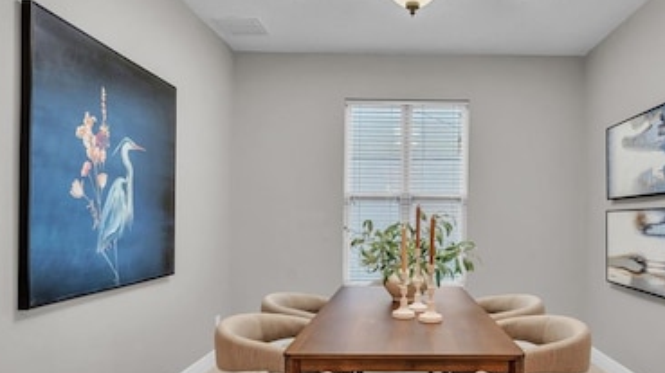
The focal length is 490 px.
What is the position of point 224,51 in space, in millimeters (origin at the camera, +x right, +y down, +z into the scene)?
(-881, -1139, 4505)

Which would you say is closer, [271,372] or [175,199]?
[271,372]

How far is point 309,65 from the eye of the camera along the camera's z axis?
4649mm

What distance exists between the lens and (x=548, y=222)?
427 cm

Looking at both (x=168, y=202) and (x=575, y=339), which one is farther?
(x=168, y=202)

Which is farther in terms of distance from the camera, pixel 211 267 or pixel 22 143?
pixel 211 267

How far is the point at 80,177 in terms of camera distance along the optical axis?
2.50 metres

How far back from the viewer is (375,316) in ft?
7.24

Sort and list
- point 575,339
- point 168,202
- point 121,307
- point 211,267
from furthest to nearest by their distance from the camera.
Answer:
point 211,267
point 168,202
point 121,307
point 575,339

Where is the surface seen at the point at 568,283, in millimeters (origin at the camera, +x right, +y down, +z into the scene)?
(2173, 889, 4185)

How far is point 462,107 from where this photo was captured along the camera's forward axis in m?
4.49

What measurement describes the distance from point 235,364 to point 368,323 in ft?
1.85

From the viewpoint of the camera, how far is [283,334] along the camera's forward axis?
8.24 feet

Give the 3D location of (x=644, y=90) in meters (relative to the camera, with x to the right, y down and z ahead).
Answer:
(2.17, -0.67, 3.19)

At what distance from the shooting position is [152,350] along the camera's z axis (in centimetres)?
321

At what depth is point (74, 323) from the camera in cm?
249

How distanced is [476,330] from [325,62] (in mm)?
3292

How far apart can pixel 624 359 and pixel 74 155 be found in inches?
147

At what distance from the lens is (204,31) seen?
13.5 feet

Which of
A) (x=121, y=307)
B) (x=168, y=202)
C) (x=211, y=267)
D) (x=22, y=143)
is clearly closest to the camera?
(x=22, y=143)

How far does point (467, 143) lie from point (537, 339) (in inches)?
97.6

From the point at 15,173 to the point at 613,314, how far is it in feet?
12.7

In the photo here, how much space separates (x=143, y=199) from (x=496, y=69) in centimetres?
315
